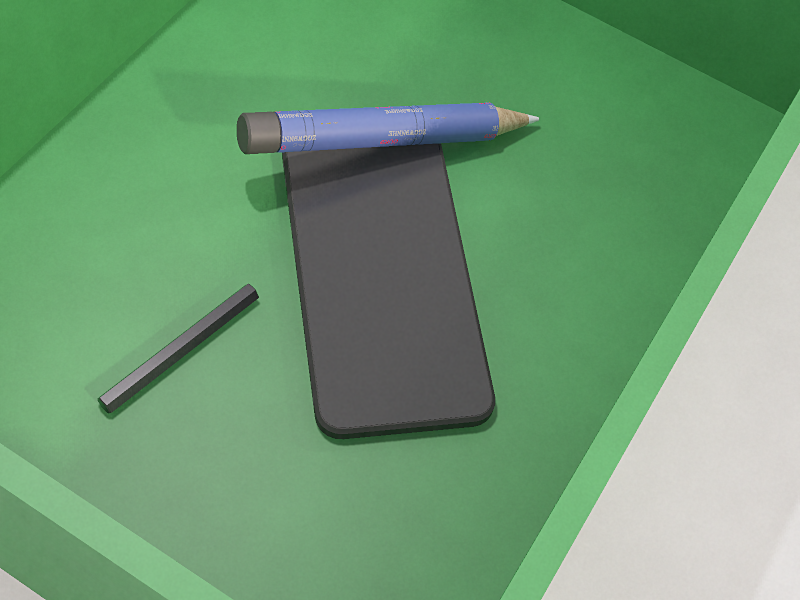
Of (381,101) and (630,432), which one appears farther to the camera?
(381,101)

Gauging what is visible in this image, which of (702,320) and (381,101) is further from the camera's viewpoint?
(381,101)

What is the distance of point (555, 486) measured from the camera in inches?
18.46

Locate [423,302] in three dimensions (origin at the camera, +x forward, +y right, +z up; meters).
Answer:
(0.498, 0.010, -0.001)

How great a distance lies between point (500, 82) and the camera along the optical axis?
22.79 inches

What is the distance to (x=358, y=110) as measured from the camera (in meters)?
0.515

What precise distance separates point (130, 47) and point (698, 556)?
347 mm

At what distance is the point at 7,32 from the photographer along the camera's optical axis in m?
0.469

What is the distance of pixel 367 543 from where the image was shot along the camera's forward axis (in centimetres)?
44.8

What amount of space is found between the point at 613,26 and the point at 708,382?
20.7 centimetres

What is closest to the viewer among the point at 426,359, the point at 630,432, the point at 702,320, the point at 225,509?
the point at 630,432

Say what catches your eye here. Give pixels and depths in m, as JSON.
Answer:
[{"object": "phone", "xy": [385, 292], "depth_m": 0.498}]

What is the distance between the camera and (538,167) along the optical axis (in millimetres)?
553

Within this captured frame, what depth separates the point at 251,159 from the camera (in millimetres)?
538

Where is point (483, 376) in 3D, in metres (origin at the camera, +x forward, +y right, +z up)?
(0.482, 0.035, -0.032)

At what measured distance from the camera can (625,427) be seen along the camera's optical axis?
0.354 m

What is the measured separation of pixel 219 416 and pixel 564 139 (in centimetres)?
21.8

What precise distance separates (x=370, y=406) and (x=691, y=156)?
0.214 metres
